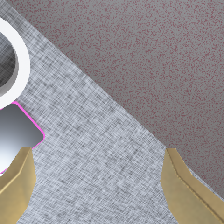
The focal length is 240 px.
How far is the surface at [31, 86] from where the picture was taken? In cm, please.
29.0cm
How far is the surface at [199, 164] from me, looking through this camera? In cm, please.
157.4cm
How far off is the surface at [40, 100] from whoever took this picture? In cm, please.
30.0cm
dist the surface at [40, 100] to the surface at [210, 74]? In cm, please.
127.0cm
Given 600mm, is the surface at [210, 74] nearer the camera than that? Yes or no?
No
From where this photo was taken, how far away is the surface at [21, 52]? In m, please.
0.230m
